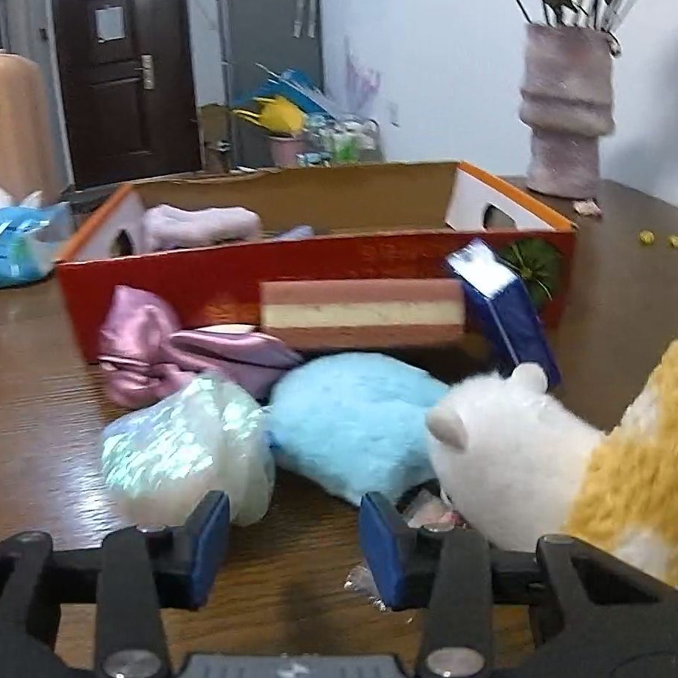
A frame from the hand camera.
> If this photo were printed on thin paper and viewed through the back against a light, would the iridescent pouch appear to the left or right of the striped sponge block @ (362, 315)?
Right.
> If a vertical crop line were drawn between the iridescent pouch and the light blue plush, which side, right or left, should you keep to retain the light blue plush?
Right.
